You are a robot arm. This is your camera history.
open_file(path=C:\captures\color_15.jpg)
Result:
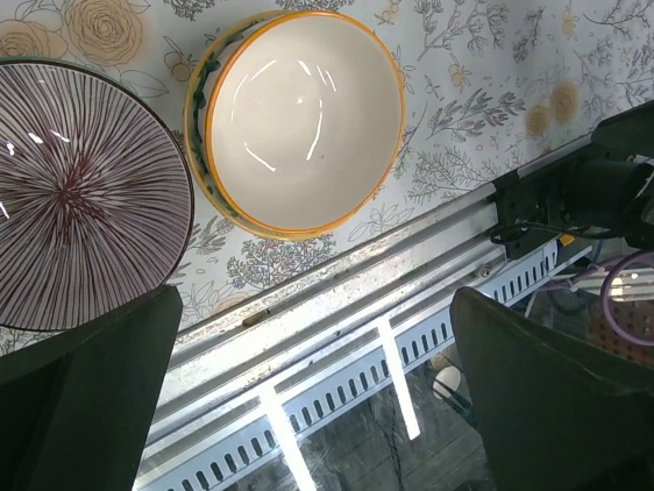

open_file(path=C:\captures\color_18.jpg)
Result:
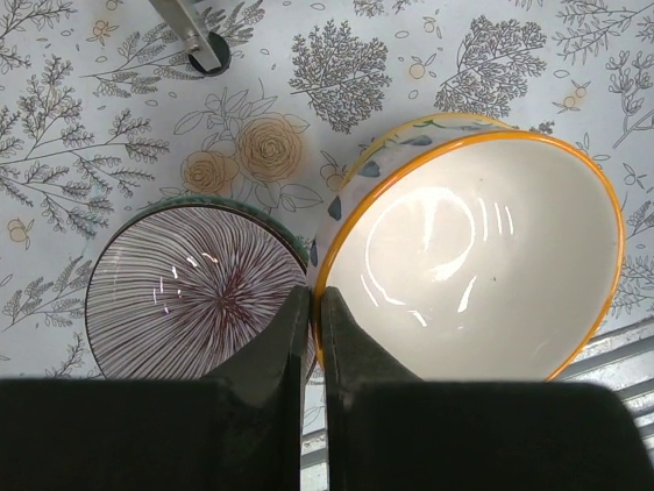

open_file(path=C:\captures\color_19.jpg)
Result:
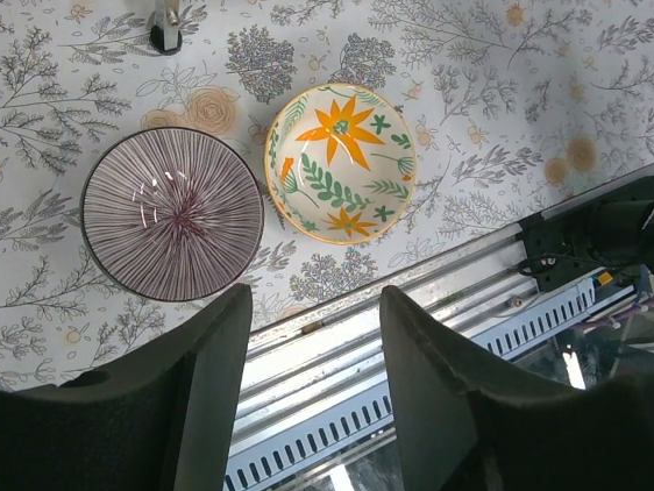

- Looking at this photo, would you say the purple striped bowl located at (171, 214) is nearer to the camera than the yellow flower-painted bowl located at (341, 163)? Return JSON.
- {"value": true}
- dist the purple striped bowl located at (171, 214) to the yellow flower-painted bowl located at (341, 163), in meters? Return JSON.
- {"value_m": 0.147}
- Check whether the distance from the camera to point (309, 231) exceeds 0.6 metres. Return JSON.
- {"value": false}
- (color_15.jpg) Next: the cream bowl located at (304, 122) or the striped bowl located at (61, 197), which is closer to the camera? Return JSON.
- {"value": "striped bowl"}
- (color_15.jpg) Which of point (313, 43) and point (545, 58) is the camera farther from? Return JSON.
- {"value": "point (545, 58)"}
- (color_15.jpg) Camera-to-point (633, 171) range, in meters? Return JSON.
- {"value_m": 0.377}
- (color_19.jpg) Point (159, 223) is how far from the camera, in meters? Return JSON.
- {"value_m": 0.330}
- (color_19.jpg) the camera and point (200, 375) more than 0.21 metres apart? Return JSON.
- {"value": false}
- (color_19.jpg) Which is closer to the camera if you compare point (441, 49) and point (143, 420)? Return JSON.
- {"value": "point (143, 420)"}
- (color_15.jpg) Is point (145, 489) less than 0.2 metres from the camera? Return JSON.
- {"value": false}
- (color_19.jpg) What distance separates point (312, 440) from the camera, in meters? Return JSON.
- {"value_m": 0.400}
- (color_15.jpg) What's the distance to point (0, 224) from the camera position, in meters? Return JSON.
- {"value_m": 0.211}
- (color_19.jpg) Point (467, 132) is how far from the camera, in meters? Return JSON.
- {"value_m": 0.439}
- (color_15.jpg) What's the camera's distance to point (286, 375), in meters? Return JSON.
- {"value_m": 0.340}
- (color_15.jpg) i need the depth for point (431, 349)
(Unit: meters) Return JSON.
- {"value_m": 0.408}
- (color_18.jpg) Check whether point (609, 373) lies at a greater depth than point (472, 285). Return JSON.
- {"value": true}
